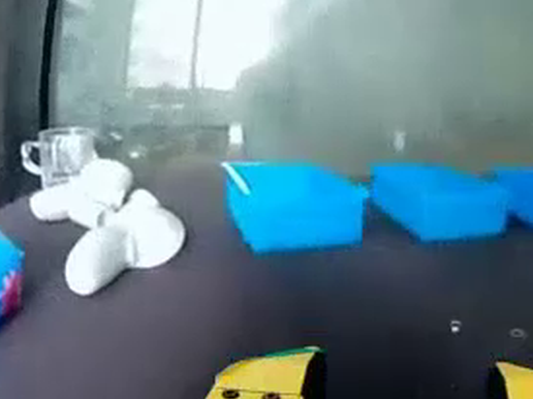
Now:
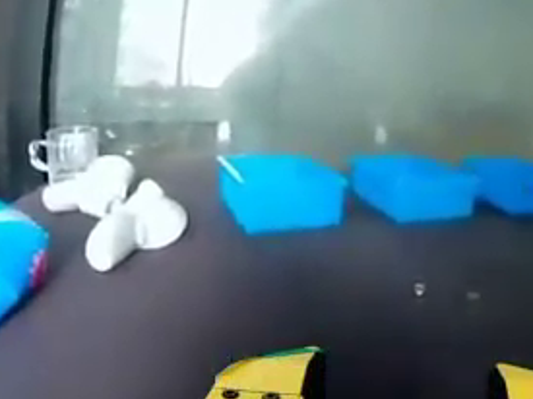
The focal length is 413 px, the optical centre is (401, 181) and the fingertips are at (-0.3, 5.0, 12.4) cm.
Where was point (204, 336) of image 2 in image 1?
[202, 365]
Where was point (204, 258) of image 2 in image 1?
[205, 279]
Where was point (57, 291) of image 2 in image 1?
[35, 316]
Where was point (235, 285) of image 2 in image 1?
[236, 317]
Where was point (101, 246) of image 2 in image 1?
[84, 266]
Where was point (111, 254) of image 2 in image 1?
[95, 275]
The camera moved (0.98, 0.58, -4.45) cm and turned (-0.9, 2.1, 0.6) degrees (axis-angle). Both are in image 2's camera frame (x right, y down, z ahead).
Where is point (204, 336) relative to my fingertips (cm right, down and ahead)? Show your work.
Same point in image 1: (202, 365)
Lens distortion: too large to triangulate
Estimated depth ≈ 21.3 cm
Right of the camera ≈ -11.7 cm
Down from the camera ≈ 9.2 cm
From the fingertips = (right, down, depth) - fingertips = (-11.7, 9.2, 21.3) - (-0.3, 5.0, 12.4) = (-11.4, 4.2, 8.9) cm
Between the fingers? no
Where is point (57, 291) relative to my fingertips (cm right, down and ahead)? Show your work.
Same point in image 1: (35, 316)
Lens distortion: too large to triangulate
Estimated depth ≈ 21.6 cm
Right of the camera ≈ -25.4 cm
Down from the camera ≈ 8.1 cm
From the fingertips = (right, down, depth) - fingertips = (-25.4, 8.1, 21.6) - (-0.3, 5.0, 12.4) = (-25.1, 3.1, 9.2) cm
Between the fingers? no
